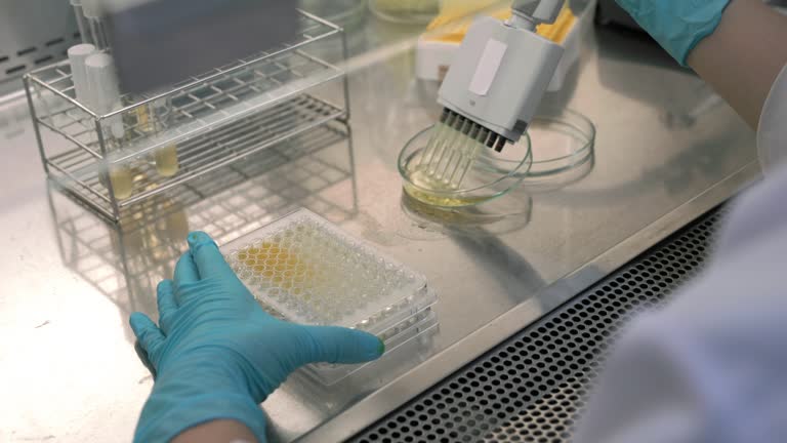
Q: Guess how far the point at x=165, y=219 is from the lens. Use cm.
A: 104.2
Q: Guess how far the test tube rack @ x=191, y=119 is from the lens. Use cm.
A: 106.3
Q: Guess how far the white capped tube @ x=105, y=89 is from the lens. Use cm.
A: 99.7
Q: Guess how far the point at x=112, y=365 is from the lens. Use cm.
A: 91.1
